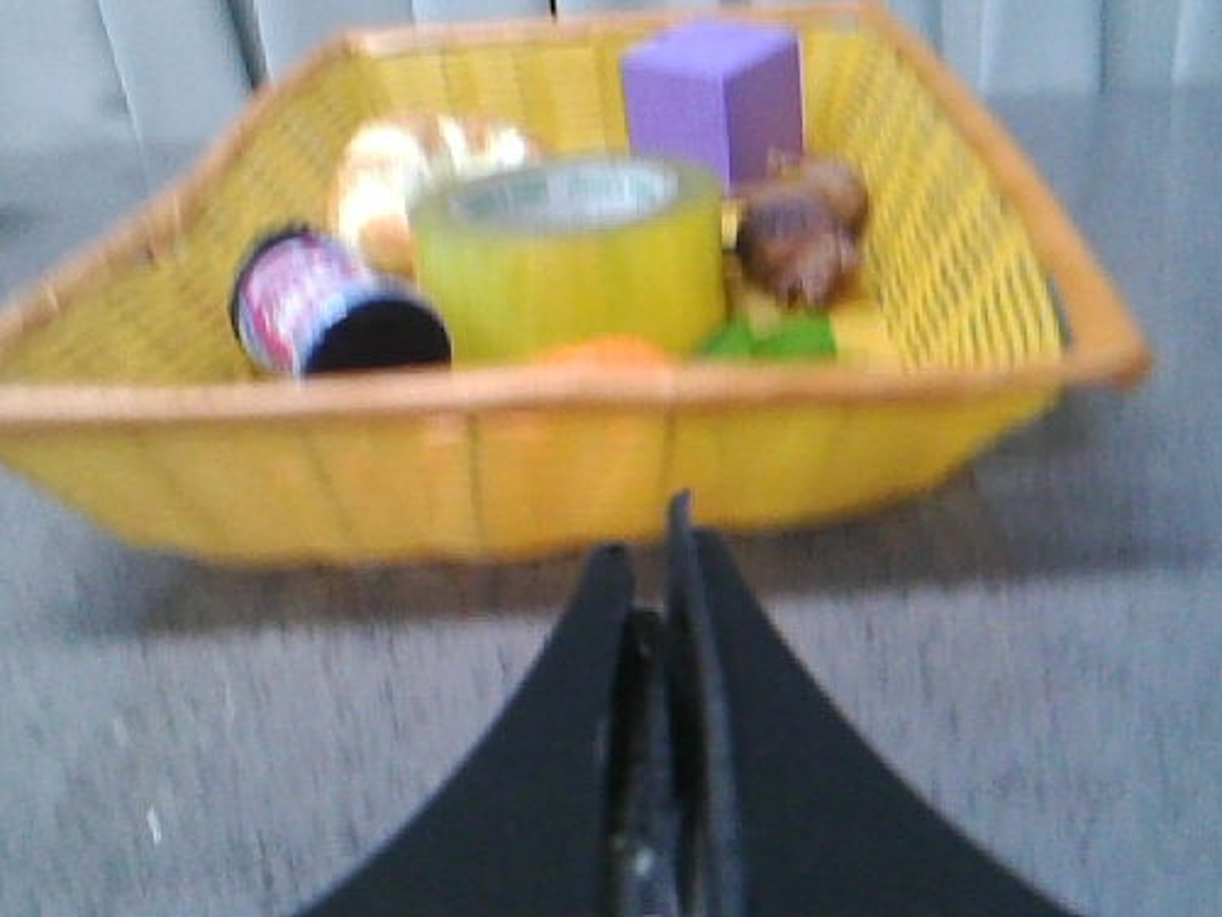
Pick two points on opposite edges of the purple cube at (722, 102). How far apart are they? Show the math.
True size ≈ 8.0 cm
Edges: (628, 102), (801, 102)
Apparent size = 801 − 628 = 173 px
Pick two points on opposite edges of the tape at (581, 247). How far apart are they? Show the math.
True size ≈ 10.1 cm
Edges: (418, 264), (720, 250)
Apparent size = √((720 − 418)² + (264 − 250)²) = 302 px
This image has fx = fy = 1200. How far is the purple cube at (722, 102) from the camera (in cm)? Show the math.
Depth = focal length × true size / apparent size = 1200 × 8.0 / 173 = 55.5 cm
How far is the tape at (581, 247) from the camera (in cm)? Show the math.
Depth = focal length × true size / apparent size = 1200 × 10.1 / 302 = 40.1 cm
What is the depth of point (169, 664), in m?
0.291
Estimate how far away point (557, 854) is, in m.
0.066
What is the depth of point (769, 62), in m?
0.532
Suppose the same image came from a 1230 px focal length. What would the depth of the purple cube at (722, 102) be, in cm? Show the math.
Depth = focal length × true size / apparent size = 1230 × 8.0 / 173 = 56.9 cm
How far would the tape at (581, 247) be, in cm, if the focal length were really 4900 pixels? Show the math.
Depth = focal length × true size / apparent size = 4900 × 10.1 / 302 = 163.9 cm
